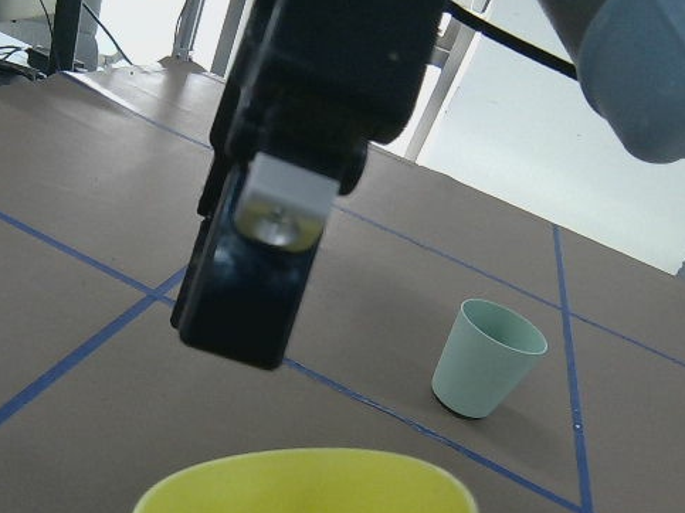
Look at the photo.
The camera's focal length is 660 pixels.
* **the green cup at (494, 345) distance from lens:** 53.4 centimeters
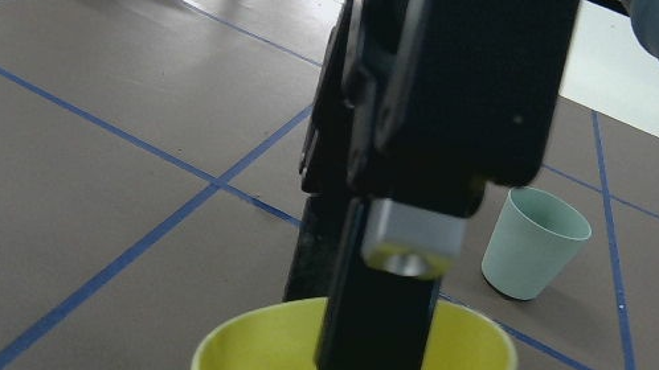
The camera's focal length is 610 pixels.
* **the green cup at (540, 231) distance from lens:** 52.5 centimeters
